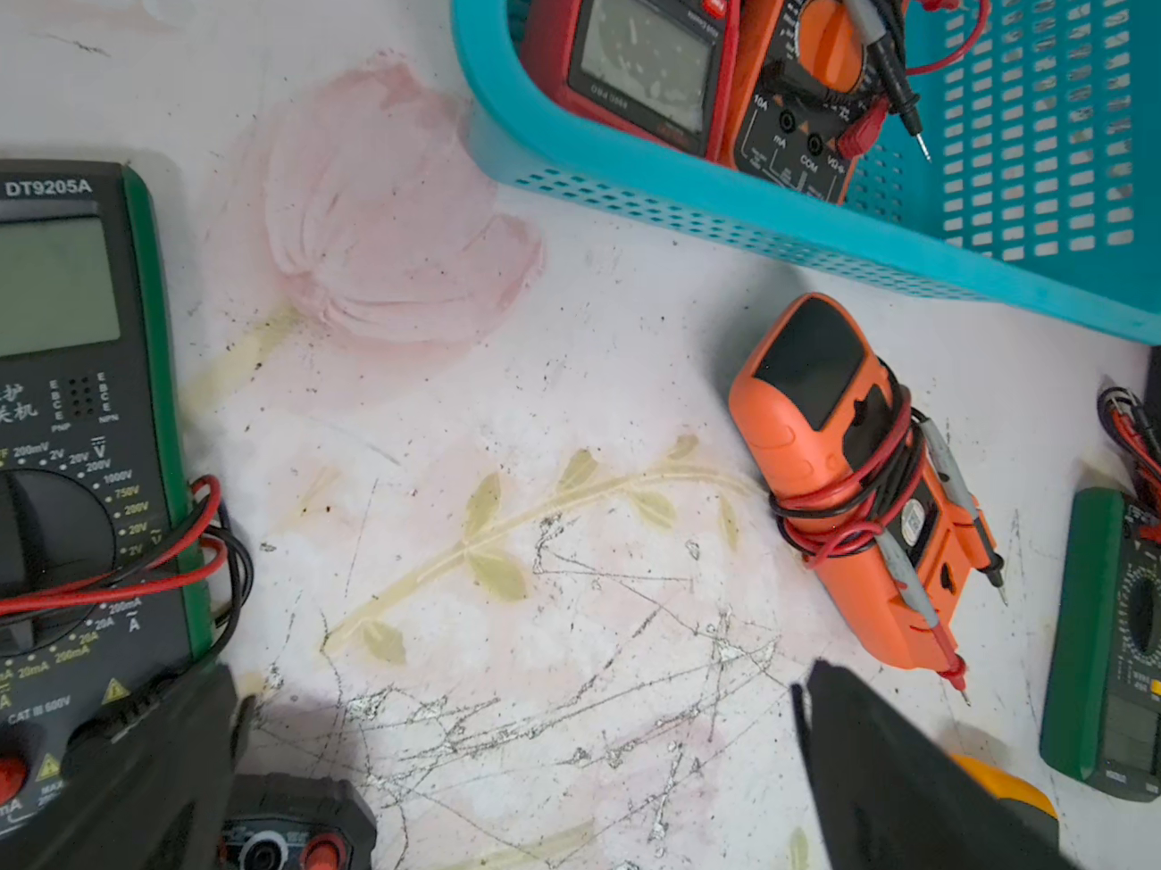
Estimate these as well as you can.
Q1. Before I do anything, I need to know how wide the orange multimeter at (x=856, y=463) is.
A1. 88 mm

